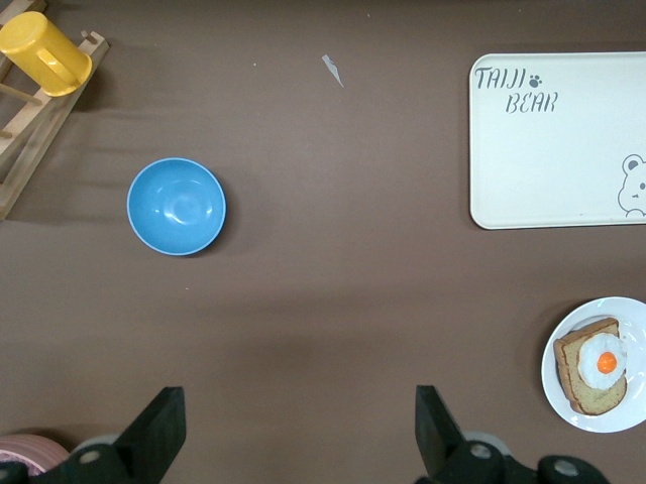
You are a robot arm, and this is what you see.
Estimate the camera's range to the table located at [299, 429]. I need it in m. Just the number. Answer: 0.628
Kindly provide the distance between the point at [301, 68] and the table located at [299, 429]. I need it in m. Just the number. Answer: 0.564
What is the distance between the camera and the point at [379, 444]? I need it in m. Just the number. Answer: 0.637
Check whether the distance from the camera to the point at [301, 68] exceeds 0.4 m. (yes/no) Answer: Yes.
